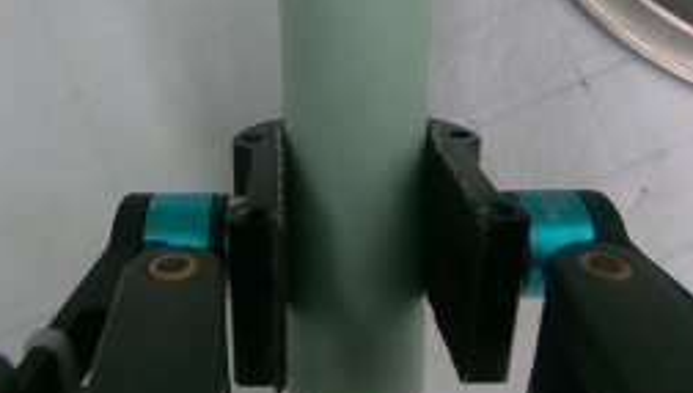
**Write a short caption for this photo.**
A robot gripper with black fingers and teal joints closes around a smooth pale green cylinder over a light grey surface.

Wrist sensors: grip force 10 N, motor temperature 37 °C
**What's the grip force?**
10 N

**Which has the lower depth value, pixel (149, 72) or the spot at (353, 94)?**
the spot at (353, 94)

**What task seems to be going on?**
Gripping or picking something up

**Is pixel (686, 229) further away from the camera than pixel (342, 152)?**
yes

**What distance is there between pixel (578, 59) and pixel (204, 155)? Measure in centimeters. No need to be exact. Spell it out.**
eight centimetres

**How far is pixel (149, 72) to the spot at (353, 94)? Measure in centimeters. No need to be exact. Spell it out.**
six centimetres

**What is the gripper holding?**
A pale green cylindrical object

